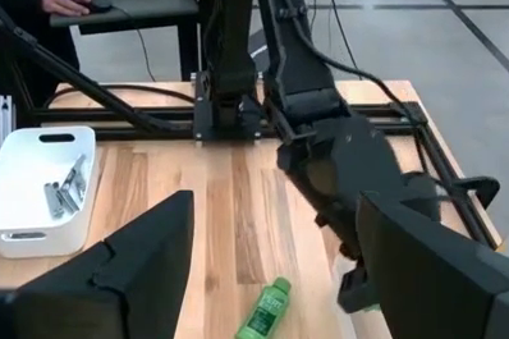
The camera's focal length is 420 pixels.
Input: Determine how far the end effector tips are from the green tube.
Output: approx 44cm
